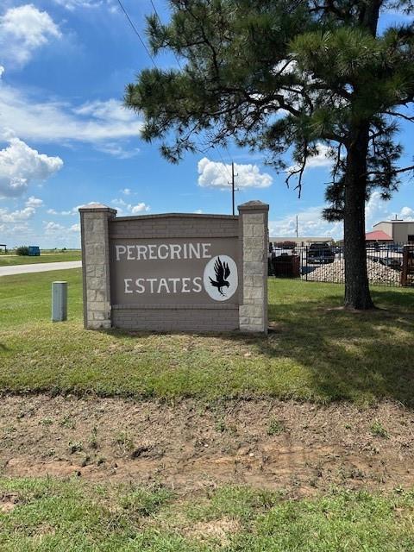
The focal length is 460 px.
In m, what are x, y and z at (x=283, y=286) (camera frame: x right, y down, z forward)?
(2.39, 0.34, 14.45)

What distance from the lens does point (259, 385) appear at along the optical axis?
4.83 m

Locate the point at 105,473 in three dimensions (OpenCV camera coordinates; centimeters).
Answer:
(-77, 149, 349)

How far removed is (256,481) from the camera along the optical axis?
3314 millimetres

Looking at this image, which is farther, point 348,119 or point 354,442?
point 348,119

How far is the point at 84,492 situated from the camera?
10.3 ft

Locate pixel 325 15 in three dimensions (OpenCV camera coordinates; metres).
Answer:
(2.06, -4.53, 8.04)

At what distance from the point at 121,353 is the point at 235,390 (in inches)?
70.1

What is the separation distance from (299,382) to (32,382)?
9.60 ft

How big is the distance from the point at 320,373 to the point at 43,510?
3.24m

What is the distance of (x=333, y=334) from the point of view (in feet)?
22.6

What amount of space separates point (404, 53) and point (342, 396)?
4.37 metres

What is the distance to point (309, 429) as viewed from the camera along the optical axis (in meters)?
4.11

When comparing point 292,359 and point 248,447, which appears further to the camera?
point 292,359

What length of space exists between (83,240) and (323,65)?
416 centimetres

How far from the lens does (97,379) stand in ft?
16.8

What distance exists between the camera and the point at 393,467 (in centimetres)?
351

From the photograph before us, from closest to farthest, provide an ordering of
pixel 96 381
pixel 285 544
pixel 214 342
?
1. pixel 285 544
2. pixel 96 381
3. pixel 214 342

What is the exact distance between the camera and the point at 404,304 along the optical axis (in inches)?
398

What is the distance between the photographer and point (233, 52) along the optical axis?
671 cm

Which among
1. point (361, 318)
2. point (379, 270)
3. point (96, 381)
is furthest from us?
point (379, 270)

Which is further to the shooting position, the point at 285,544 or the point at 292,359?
the point at 292,359

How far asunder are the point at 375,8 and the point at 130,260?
6.46m
